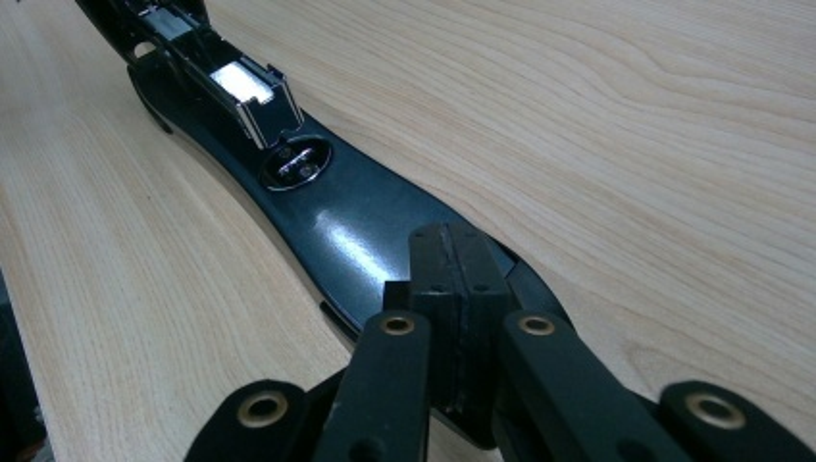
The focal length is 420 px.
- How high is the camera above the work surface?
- around 0.118 m
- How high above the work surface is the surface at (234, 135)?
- around 0.019 m
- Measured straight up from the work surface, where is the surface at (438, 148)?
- around 0.000 m
